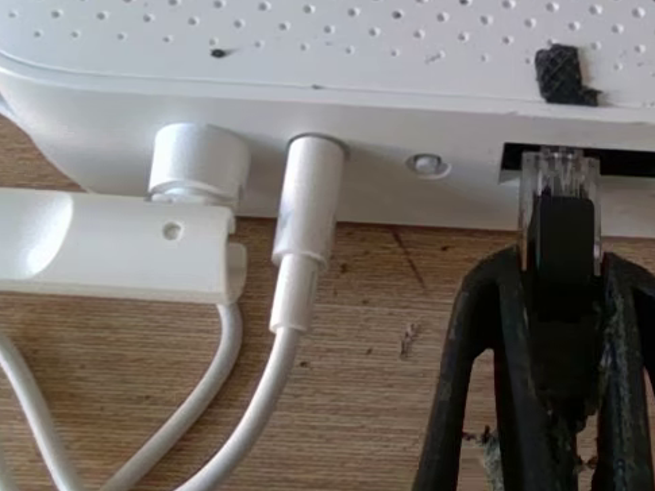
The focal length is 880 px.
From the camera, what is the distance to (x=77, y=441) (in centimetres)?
13.6

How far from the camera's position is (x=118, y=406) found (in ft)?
0.451

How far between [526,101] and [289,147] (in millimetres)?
34

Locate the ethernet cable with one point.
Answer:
(559, 239)

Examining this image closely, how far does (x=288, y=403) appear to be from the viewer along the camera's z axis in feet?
0.443

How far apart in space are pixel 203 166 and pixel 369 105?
0.025 meters

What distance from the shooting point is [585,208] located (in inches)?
4.54

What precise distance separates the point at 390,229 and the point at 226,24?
0.043 metres

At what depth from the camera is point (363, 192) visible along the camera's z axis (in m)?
0.139

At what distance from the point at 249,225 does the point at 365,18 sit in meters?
0.042

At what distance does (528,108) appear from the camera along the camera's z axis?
11.6 centimetres

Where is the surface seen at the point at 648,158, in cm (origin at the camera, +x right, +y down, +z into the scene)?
(4.8, -1.3, 12.7)

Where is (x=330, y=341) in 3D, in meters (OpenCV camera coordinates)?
(0.001, 0.015, 0.139)

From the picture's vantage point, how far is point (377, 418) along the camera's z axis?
0.133 m

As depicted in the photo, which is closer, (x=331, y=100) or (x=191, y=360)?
(x=331, y=100)

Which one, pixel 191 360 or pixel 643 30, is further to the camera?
pixel 191 360

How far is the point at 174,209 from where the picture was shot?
0.123 m
